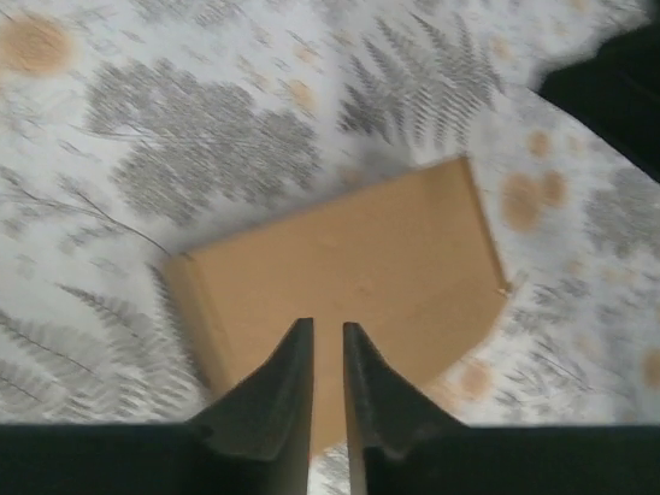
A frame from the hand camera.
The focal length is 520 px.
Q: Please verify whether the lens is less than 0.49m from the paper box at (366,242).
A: yep
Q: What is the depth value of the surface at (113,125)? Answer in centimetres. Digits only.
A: 26.9
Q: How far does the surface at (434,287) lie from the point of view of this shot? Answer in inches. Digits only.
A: 11.6
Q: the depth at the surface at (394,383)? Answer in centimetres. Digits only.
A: 9.6
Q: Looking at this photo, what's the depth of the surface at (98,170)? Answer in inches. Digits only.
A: 10.4
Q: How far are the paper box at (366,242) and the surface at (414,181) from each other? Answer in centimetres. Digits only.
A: 4.8
